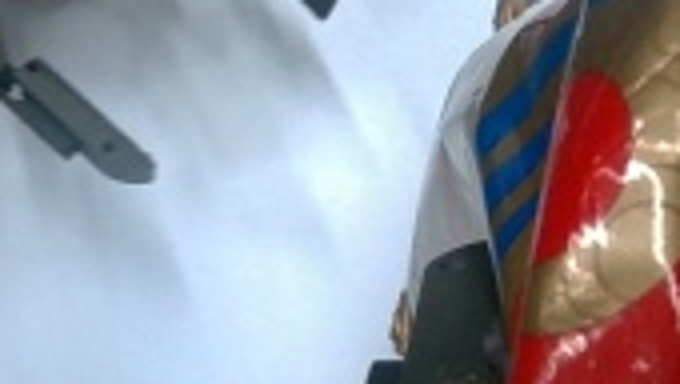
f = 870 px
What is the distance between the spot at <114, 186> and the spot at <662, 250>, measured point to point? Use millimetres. 268 mm
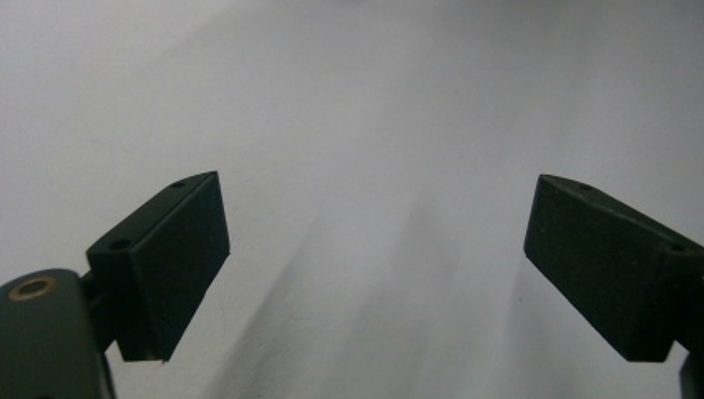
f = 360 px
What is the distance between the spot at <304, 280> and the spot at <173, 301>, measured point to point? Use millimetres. 62 mm
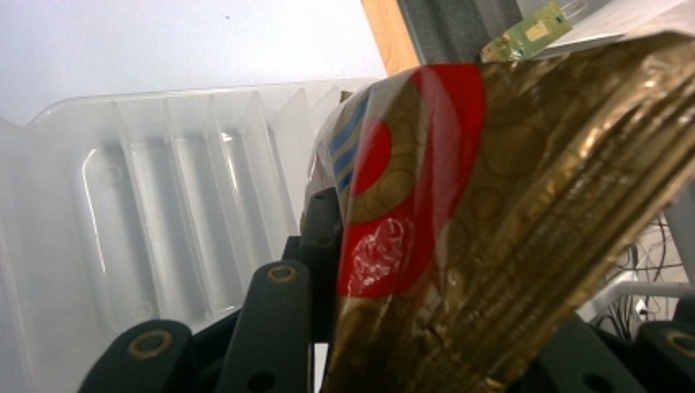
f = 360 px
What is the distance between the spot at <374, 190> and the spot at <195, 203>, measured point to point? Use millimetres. 205 mm
